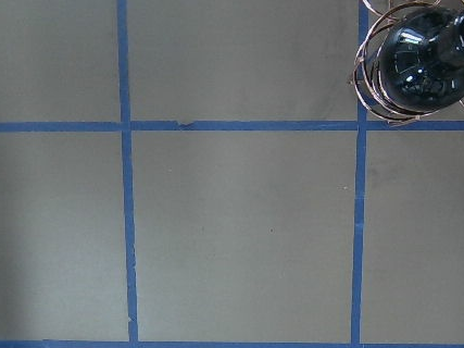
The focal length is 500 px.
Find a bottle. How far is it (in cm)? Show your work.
Pixel: (433, 52)
Edge pixels: (440, 7), (446, 106)
Span in pixels = √((446 − 440)² + (106 − 7)²) = 99 px
True span ≈ 6.6 cm
Depth = focal length × true span ÷ span in pixels = 500 × 6.6 ÷ 99 = 33.3 cm
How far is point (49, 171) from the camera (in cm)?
53.0
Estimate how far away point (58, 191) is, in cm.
53.3
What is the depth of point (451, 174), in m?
0.523
